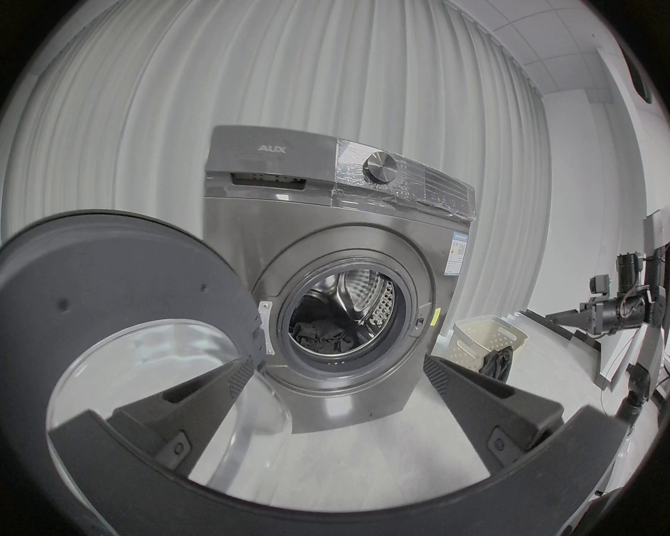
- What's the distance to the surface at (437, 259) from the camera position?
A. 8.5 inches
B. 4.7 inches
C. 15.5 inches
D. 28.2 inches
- C.
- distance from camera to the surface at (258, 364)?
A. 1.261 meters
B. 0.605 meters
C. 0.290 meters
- C.
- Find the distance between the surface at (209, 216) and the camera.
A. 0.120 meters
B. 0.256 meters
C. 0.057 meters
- B.
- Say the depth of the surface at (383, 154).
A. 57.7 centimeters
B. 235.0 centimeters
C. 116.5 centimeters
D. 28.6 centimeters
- D.
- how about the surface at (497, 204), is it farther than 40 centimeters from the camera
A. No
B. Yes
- B.
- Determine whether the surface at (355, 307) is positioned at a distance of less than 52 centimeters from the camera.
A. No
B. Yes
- A.
